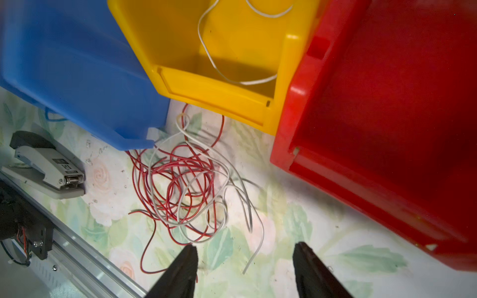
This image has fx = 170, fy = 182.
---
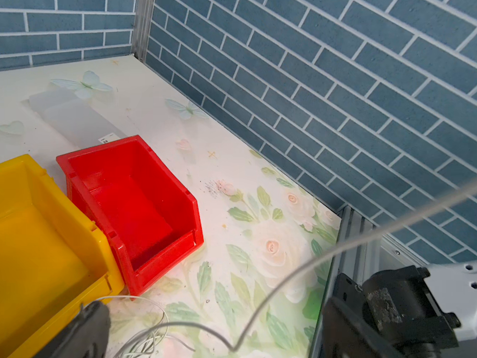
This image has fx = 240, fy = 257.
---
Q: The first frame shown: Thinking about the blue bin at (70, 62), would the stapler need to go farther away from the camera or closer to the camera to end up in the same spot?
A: closer
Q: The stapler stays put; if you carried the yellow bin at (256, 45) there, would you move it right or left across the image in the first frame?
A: left
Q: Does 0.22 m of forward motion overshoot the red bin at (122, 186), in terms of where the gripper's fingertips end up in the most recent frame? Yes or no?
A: no
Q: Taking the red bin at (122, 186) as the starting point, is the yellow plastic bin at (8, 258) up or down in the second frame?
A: down
